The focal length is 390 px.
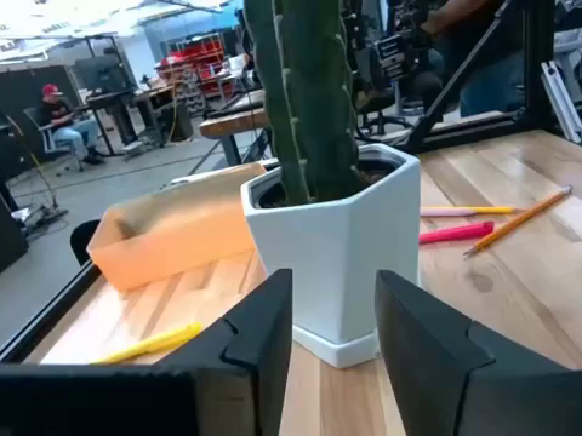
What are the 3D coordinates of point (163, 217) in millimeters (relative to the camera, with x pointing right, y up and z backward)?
(-219, 1, -683)

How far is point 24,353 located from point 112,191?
4.457 meters

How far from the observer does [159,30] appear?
5.055 m

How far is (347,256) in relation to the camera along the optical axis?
25.3 cm

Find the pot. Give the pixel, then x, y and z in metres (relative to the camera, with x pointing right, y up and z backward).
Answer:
[338,242], at (0.031, -0.016, -0.250)

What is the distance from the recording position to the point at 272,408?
73 mm

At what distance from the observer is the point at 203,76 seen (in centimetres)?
534.8

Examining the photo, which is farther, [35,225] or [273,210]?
[35,225]

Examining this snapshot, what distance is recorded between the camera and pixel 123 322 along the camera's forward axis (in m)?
0.440

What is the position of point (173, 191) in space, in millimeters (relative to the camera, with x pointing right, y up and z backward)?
(-201, 45, -683)

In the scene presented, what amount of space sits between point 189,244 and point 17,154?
194.57 inches

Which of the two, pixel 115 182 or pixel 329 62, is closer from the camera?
pixel 329 62

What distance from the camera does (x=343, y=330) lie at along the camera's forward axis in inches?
11.33

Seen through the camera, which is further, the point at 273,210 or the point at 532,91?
the point at 532,91

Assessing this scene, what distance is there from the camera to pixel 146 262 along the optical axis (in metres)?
0.501

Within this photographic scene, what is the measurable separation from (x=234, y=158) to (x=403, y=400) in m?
1.845

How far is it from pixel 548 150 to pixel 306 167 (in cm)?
50.5

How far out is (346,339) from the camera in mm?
294
